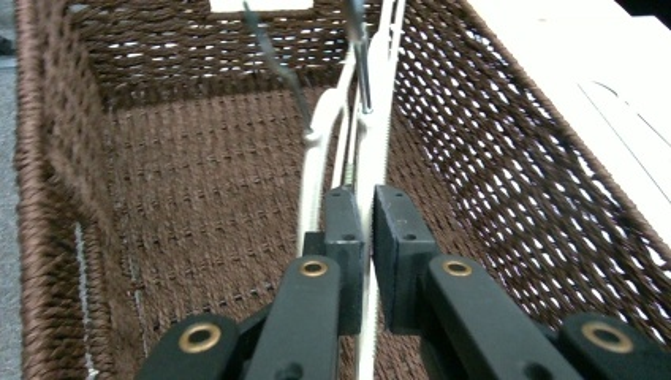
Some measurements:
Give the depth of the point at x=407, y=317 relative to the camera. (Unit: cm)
8 cm
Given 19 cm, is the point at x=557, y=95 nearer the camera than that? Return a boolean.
false
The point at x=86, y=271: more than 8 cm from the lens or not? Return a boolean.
true
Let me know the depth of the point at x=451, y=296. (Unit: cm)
6 cm
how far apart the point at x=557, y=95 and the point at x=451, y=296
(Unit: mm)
474 mm
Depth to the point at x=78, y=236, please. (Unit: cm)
15 cm
